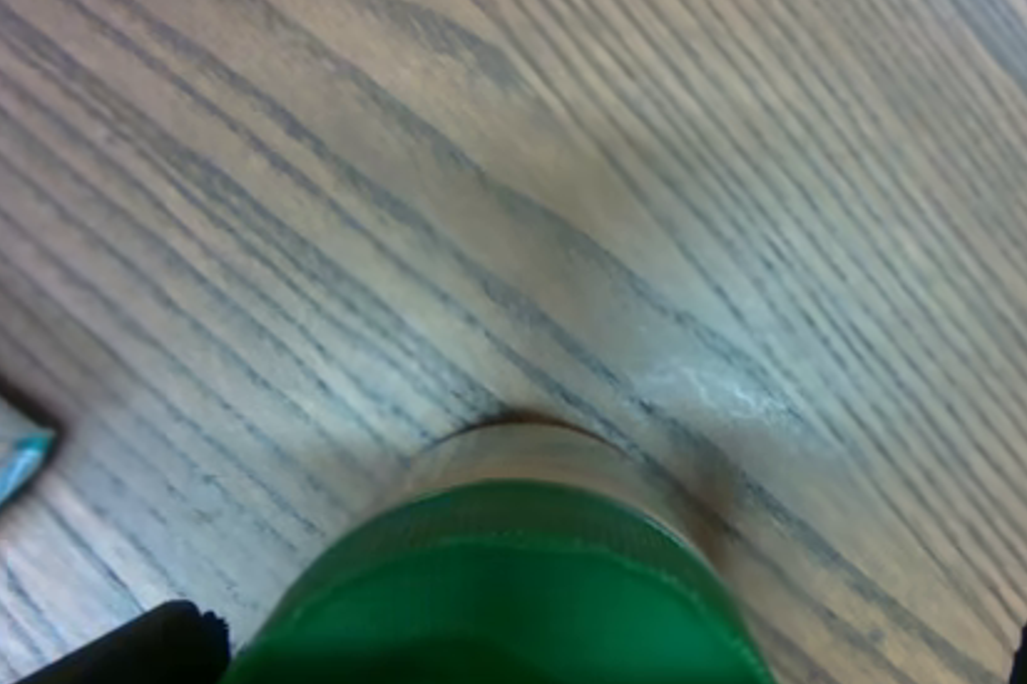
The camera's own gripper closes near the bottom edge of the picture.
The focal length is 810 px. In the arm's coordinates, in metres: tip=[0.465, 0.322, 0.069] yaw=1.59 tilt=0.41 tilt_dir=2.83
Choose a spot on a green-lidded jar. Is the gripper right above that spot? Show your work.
Green-lidded jar: at (501, 655)
Going straight down, the gripper lands at: (635, 651)
Gap right in the image ≈ -0.015 m
Gap up in the image ≈ 0.008 m
Image right, in the arm's axes = (cos(yaw), sin(yaw)) = (cos(1.59), sin(1.59)) = (-0.019, 1.000)
Image up, in the arm's axes = (-sin(yaw), cos(yaw)) = (-1.000, -0.019)
Move = gap right × image right + gap up × image up = -0.015 × (-0.019, 1.000) + 0.008 × (-1.000, -0.019) = (-0.008, -0.015) m
Target = tip + move = (0.465, 0.322) + (-0.008, -0.015) = (0.457, 0.307) m
Distance to move = √((-0.008)² + (-0.015)²) = 0.017 m
Lined up (within 0.02 m)? 0.017 < 0.02, so yes
